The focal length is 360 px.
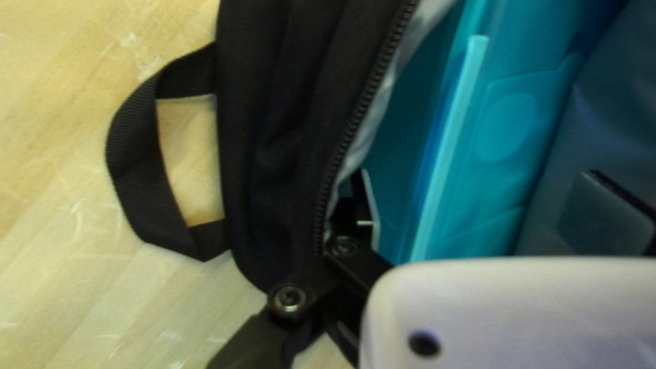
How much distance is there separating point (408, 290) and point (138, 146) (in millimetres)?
155

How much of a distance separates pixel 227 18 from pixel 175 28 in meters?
0.025

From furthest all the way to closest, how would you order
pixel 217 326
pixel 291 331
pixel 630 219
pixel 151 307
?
pixel 217 326 > pixel 151 307 > pixel 630 219 > pixel 291 331

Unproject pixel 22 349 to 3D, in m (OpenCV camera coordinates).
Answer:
(-0.155, 0.088, 0.185)

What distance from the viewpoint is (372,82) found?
10.8cm

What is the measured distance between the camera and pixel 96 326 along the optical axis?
8.03 inches

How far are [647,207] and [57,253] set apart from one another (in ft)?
0.811

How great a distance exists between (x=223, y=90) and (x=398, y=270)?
141 millimetres

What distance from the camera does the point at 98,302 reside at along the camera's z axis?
7.84 inches

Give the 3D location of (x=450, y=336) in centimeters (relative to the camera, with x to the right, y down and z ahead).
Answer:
(2.3, 2.9, 6.5)

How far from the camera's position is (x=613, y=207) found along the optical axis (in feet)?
0.408

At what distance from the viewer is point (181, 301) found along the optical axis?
0.232 meters

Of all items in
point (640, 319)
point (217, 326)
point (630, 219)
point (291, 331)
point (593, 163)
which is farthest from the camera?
point (217, 326)

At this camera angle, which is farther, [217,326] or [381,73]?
[217,326]

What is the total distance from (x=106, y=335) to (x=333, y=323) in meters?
0.174

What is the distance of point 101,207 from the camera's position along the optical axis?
18.1 cm

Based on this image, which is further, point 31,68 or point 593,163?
point 593,163

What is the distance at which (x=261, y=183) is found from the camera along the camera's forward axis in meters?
0.197

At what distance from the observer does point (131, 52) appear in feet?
0.535

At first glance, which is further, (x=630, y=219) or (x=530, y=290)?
(x=630, y=219)

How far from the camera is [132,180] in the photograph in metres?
0.183

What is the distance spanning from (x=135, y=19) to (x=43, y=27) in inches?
1.34

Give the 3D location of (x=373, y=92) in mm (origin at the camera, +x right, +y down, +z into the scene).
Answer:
(15, -26, 109)
